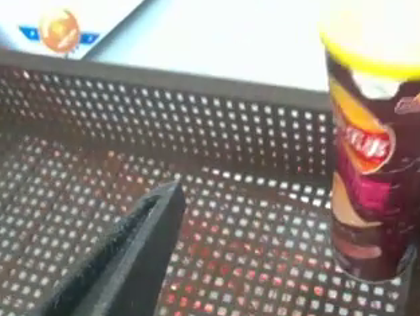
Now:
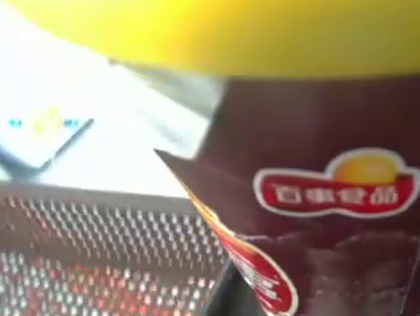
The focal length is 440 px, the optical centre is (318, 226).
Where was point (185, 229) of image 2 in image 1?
[216, 112]
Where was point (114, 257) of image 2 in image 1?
[139, 141]
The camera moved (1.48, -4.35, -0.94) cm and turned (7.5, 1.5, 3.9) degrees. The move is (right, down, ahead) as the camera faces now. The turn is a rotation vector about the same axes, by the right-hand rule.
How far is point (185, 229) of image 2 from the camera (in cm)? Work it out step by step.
In image 1: (216, 112)
Lens distortion: small
With the camera's turn undone = (216, 112) rotated by (-7.5, -1.5, -3.9) degrees = (201, 179)
Parallax in y = 179 - 229 = -50 px
Pixels from centre = 179 - 226 = -47 px
Depth = (focal length * move down - pixels from centre * move ahead) / parallax = (440 * (-4.35) - (-47) * (-0.94)) / (-50) = (-1914 - 44.18) / (-50) = -1958.18 / (-50) = 39.2 cm
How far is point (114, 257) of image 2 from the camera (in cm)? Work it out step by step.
In image 1: (139, 141)
Lens distortion: small
With the camera's turn undone = (139, 141) rotated by (-7.5, -1.5, -3.9) degrees = (125, 212)
Parallax in y = 212 - 257 = -45 px
Pixels from centre = 212 - 226 = -14 px
Depth = (focal length * move down - pixels from centre * move ahead) / parallax = (440 * (-4.35) - (-14) * (-0.94)) / (-45) = (-1914 - 13.16) / (-45) = -1927.16 / (-45) = 42.8 cm
